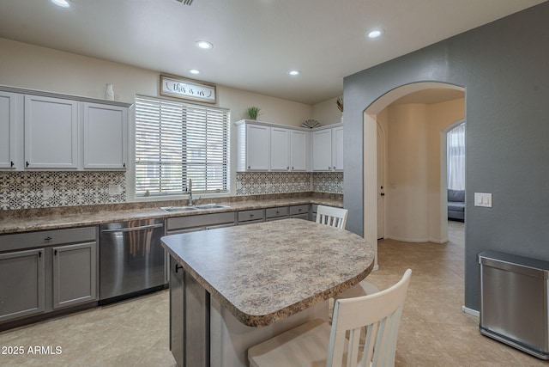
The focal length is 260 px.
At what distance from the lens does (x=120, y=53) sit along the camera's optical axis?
3033 mm

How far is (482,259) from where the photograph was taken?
2.23 metres

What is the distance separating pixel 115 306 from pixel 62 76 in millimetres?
2682

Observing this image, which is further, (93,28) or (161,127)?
(161,127)

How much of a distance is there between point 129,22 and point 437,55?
10.3ft

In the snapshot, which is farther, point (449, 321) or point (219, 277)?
point (449, 321)

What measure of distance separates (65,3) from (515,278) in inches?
169

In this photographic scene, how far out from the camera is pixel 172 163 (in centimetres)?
379

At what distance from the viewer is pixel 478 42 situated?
2482 mm

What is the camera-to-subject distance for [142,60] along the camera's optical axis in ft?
10.6

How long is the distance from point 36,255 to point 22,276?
203 mm

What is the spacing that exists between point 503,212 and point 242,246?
2.39 metres

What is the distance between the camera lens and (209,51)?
9.74 feet

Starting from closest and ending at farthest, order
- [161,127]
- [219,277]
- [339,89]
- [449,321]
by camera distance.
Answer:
[219,277], [449,321], [161,127], [339,89]

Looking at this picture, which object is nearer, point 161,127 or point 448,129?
point 161,127

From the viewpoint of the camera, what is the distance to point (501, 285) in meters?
2.13

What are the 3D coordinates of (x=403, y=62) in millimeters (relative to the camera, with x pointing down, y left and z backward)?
(-1432, -1528, -3064)

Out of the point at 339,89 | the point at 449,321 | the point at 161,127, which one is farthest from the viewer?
the point at 339,89

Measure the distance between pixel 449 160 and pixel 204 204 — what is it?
8136 millimetres

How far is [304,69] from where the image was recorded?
3.51m

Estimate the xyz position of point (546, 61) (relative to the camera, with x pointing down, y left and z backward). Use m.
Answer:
(-1.00, -2.24, -2.13)

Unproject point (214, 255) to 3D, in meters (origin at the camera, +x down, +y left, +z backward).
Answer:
(0.40, 0.33, -1.45)

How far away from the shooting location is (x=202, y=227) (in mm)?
3367
